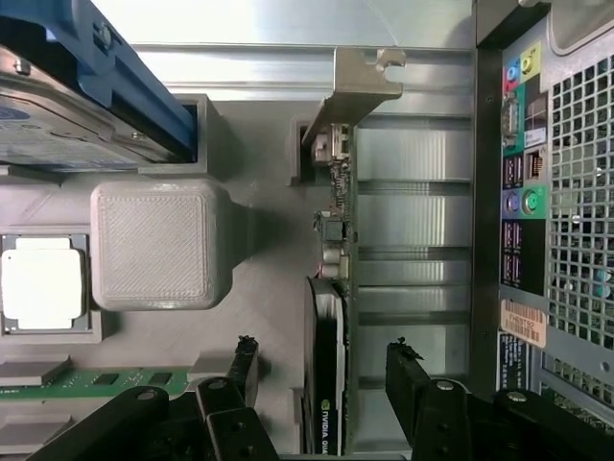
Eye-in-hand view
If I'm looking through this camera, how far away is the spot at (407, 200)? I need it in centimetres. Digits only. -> 23.0
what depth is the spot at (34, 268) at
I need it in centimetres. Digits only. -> 20.1
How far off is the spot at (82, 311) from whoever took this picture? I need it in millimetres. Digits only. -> 204
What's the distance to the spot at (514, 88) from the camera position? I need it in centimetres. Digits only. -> 20.0
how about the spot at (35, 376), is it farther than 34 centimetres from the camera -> No.
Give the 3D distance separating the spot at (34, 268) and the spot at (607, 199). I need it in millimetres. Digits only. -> 270
